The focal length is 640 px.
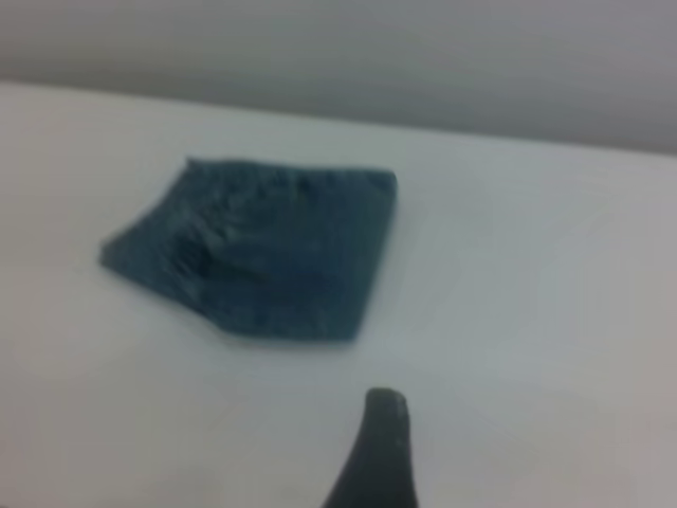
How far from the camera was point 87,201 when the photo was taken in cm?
76.0

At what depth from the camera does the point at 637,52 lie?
2.536 ft

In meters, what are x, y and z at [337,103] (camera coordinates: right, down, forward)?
(0.008, -0.231, 0.942)

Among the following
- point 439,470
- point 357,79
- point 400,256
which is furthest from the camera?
point 357,79

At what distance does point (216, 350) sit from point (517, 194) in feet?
1.226

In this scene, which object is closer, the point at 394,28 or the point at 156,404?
the point at 156,404

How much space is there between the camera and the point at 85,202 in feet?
2.491

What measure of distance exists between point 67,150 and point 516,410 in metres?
0.630

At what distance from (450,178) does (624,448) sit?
0.355 m

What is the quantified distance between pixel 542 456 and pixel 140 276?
419mm

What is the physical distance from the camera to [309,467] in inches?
20.34

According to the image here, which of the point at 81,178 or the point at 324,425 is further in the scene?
the point at 81,178

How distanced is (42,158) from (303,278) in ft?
1.343

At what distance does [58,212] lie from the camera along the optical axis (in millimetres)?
750

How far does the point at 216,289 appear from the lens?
0.646 metres

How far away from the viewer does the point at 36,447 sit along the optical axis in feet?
1.786

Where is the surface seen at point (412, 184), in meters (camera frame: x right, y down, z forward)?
(0.093, -0.089, 0.748)

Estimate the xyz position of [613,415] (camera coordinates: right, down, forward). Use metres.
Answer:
(0.229, 0.126, 0.530)

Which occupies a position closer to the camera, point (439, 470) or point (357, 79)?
point (439, 470)

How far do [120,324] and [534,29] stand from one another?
592 mm

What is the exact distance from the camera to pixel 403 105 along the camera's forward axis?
91.5 cm

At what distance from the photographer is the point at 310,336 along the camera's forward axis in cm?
59.9

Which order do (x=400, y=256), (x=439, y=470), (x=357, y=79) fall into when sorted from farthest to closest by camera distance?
(x=357, y=79)
(x=400, y=256)
(x=439, y=470)
